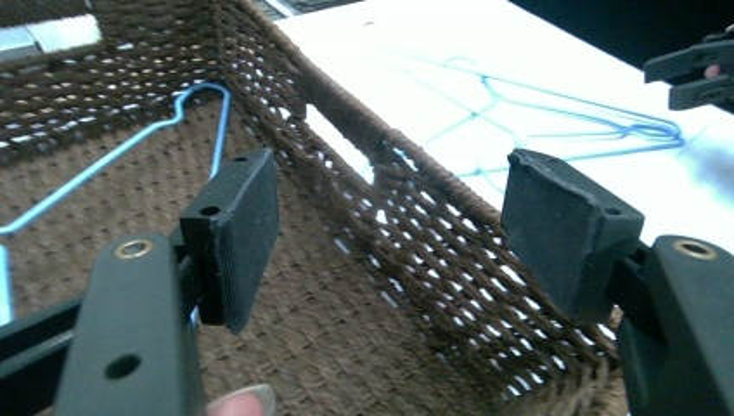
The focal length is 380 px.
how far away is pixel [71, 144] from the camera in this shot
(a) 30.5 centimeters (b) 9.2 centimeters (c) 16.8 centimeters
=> (a)
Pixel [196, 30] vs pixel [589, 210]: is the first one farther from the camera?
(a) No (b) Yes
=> (b)
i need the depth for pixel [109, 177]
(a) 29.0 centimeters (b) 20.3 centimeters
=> (a)
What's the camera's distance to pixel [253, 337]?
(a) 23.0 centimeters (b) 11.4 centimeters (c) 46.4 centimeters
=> (a)
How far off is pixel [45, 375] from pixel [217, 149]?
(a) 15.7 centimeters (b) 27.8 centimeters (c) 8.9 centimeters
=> (b)
